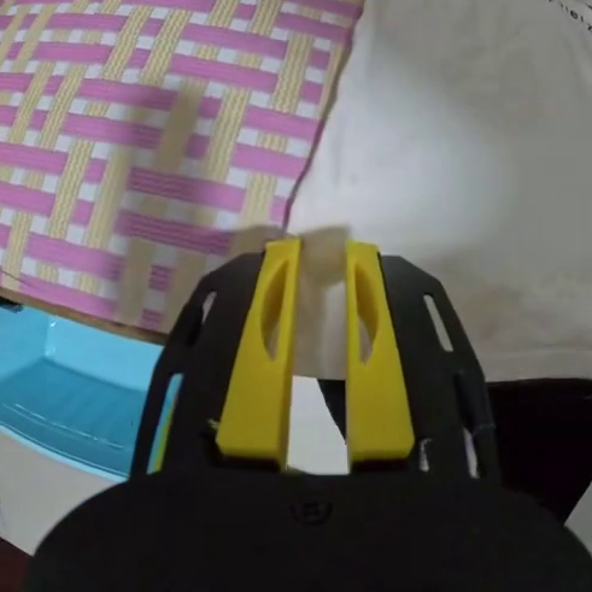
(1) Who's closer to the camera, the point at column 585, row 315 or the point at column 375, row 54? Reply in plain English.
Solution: Measured from the camera, the closer of the point at column 585, row 315 and the point at column 375, row 54 is the point at column 375, row 54.
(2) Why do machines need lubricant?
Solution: It reduces friction and wear between moving parts.
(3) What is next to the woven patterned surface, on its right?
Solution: A white cloth
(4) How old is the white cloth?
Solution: I can't tell its age from the photo.
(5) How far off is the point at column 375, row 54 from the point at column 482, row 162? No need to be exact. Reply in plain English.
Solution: The point at column 375, row 54 lies at a distance from the point at column 482, row 162 of about 14 centimetres.
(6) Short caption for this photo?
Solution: Gripper above cloth and woven mat
